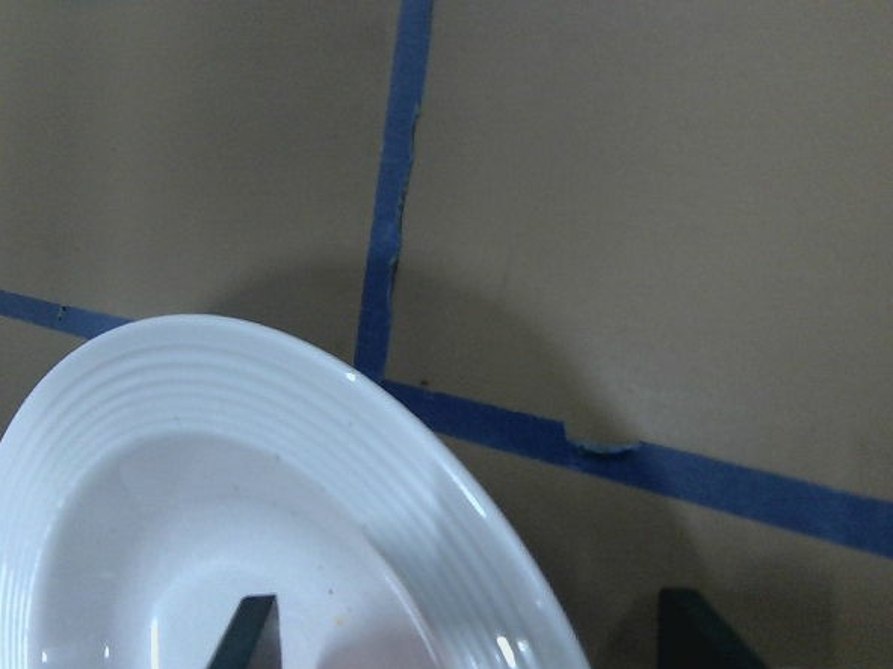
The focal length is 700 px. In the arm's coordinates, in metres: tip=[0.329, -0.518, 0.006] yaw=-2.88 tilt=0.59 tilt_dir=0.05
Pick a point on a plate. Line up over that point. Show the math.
Plate: at (200, 461)
Where the gripper would land: (465, 620)
Error right in the image ≈ -0.070 m
Error up in the image ≈ 0.034 m
Image right, in the arm's axes = (cos(yaw), sin(yaw)) = (cos(-2.88), sin(-2.88)) = (-0.966, -0.259)
Image up, in the arm's axes = (-sin(yaw), cos(yaw)) = (0.259, -0.966)
Move = error right × image right + error up × image up = -0.070 × (-0.966, -0.259) + 0.034 × (0.259, -0.966) = (0.076, -0.015) m
Goal = tip + move = (0.329, -0.518) + (0.076, -0.015) = (0.405, -0.533) m
Length of the move = √(0.076² + (-0.015)²) = 0.077 m
Lined up before moving (within 0.02 m)? 0.077 ≥ 0.02, so no
